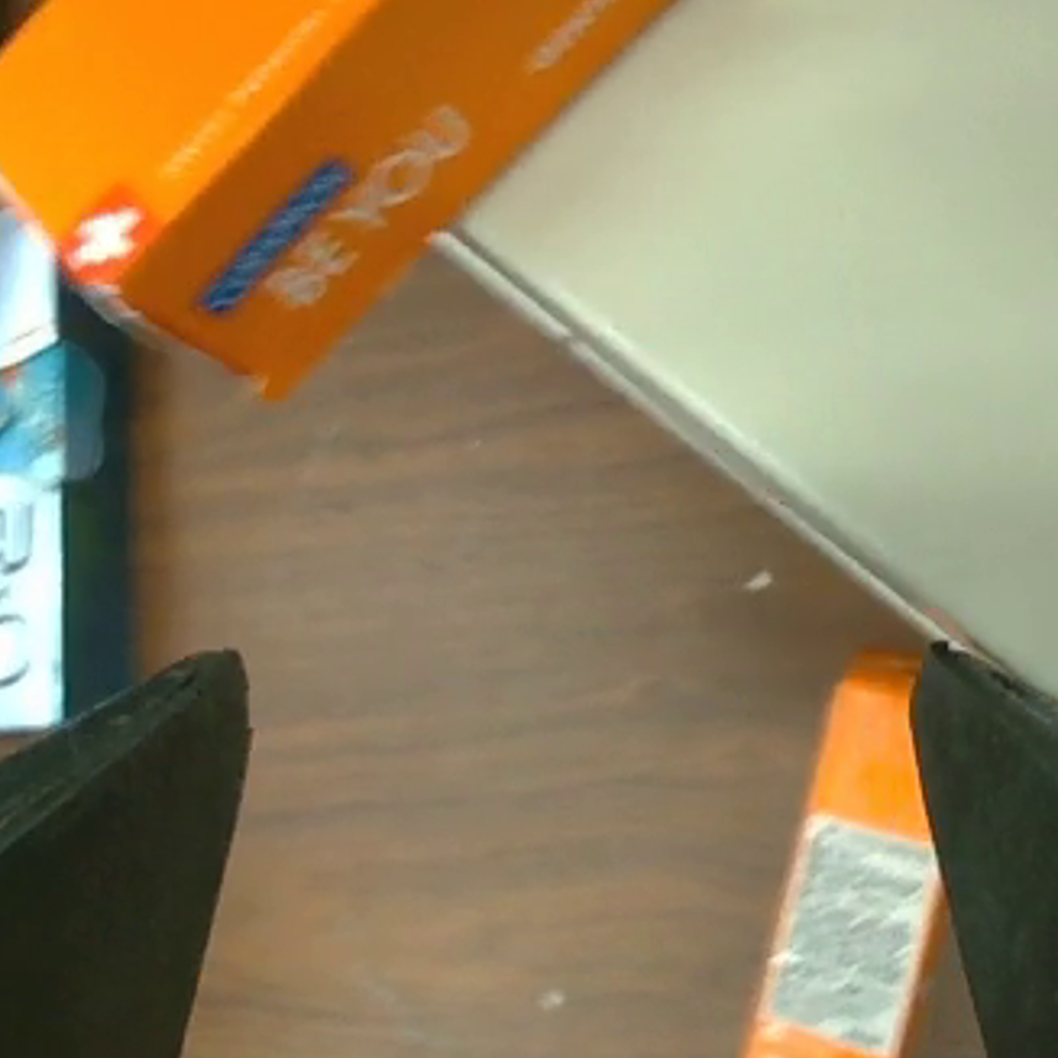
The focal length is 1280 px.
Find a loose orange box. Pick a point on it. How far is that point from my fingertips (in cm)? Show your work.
Where the fingertips would meet: at (573, 678), depth: about 14.9 cm
Loose orange box: at (820, 1024), depth: about 32.4 cm
Forward = object depth - fingertip depth = 32.4 - 14.9 = 17.5 cm
Right of the fingertips: about 6.1 cm
Down from the fingertips: about 11.0 cm
Straight-line distance = sqrt(forward^2 + right^2 + down^2) = sqrt(17.5^2 + 6.1^2 + 11.0^2) = 21.6 cm
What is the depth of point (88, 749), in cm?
11.0
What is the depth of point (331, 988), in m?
0.41
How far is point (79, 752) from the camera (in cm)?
10.9
